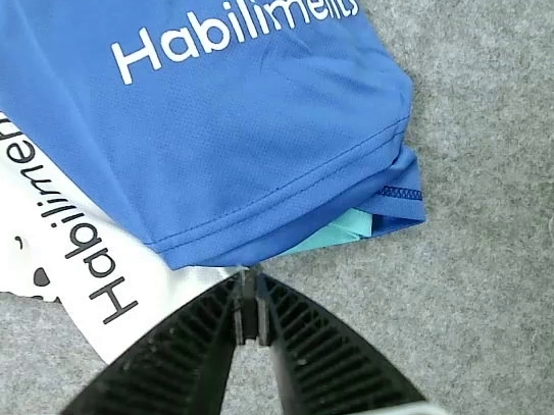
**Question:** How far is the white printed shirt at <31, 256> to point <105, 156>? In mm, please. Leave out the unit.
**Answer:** 77

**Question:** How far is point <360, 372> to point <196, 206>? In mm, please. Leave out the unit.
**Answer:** 131

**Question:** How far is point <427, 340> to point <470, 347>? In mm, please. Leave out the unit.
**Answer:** 26

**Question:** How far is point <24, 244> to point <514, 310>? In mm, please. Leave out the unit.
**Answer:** 278

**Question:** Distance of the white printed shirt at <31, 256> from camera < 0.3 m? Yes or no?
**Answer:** Yes.

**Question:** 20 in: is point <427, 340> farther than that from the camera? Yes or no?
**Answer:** No.

